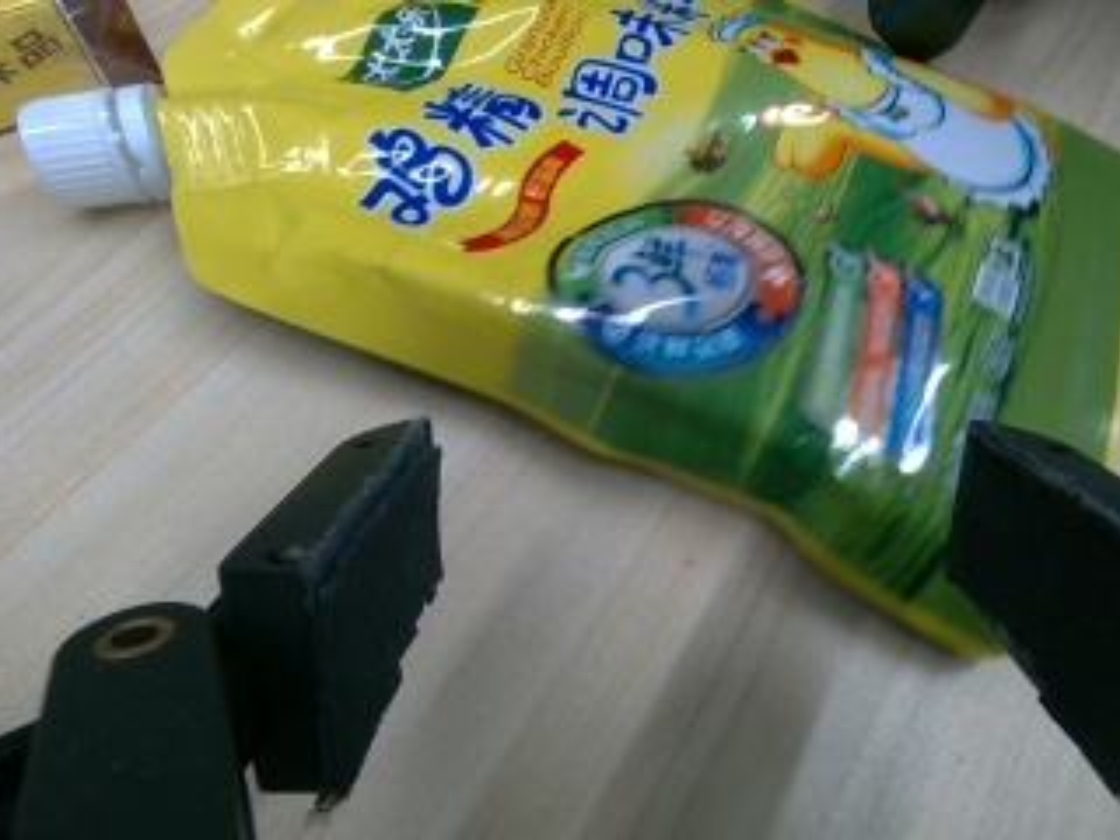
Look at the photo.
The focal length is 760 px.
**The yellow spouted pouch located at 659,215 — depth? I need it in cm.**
It's about 13.3 cm away.

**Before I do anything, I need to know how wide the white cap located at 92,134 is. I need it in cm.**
Maybe 2.3 cm.

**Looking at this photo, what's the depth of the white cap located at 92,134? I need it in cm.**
The camera is 13.5 cm from the white cap located at 92,134.

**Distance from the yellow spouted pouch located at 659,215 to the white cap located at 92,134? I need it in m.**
They're about 0.103 m apart.

